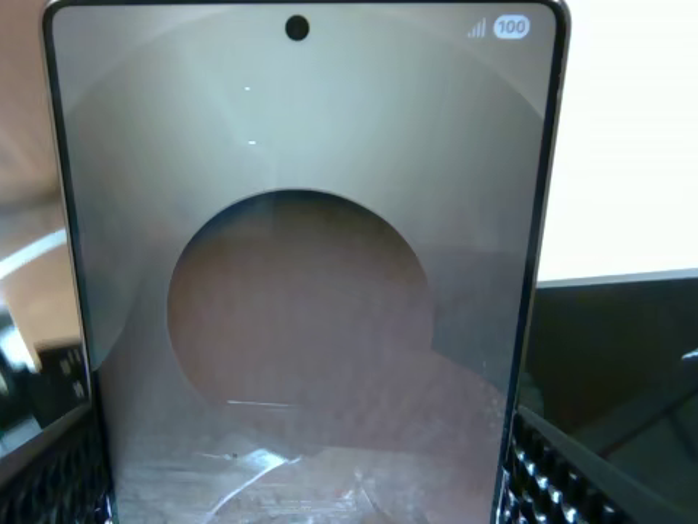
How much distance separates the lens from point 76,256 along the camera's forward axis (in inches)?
3.03

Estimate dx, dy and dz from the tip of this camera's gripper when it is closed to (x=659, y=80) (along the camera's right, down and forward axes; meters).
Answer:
(0.280, -0.193, 0.338)

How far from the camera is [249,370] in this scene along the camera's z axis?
0.276ft

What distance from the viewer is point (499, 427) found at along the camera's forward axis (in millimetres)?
89

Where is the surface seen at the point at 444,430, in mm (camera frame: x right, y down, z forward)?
(17, 31, 89)

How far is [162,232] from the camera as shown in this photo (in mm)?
77

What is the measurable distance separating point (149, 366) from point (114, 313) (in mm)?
11

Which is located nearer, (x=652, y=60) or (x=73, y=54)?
(x=73, y=54)

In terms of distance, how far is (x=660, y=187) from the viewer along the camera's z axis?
485 millimetres

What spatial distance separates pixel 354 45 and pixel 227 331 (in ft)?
0.167

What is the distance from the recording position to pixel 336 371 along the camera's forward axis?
0.085 m

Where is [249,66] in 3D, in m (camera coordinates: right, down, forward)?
(-0.015, -0.030, 0.070)

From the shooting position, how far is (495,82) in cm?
7.3

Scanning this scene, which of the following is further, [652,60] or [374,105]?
[652,60]

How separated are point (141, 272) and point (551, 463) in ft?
0.240

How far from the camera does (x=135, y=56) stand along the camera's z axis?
0.226 feet

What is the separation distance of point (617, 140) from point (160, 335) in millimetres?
534

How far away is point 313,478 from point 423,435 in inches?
0.89

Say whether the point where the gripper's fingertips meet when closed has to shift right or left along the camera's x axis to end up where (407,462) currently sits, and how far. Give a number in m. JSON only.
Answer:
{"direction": "right", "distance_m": 0.019}

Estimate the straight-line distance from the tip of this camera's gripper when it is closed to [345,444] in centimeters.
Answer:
1.0

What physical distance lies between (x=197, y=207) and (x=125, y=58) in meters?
0.025

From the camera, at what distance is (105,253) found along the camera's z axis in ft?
0.252

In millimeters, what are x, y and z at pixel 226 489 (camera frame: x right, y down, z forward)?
(-24, 44, 89)

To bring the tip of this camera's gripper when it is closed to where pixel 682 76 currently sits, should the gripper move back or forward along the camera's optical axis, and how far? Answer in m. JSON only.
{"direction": "forward", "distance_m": 0.321}
